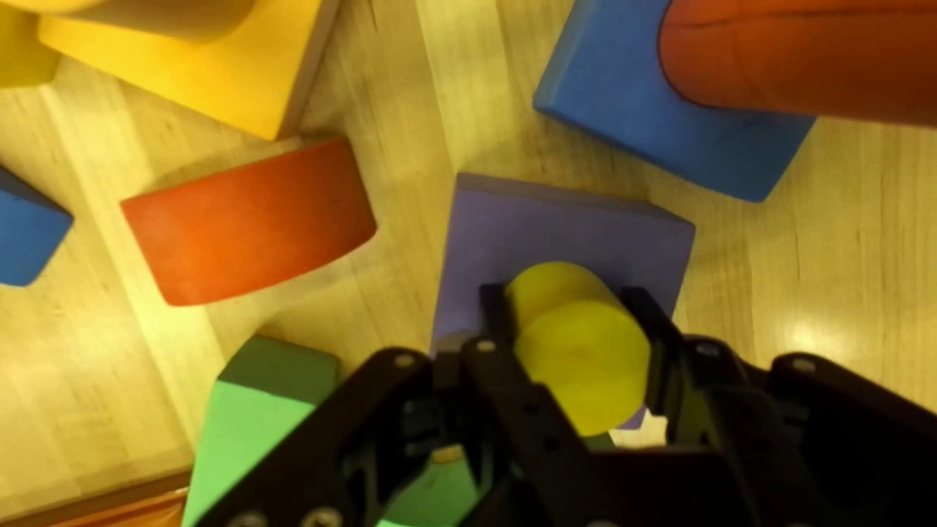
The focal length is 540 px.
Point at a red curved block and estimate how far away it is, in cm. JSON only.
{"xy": [239, 229], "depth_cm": 16.1}
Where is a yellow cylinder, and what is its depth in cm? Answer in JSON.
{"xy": [580, 345], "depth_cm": 14.2}
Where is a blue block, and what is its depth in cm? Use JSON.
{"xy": [727, 148], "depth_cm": 16.2}
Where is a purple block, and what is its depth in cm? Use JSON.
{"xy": [522, 224], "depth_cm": 16.7}
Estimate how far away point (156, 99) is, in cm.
18.7
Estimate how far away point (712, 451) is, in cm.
9.3
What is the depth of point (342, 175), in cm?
18.2
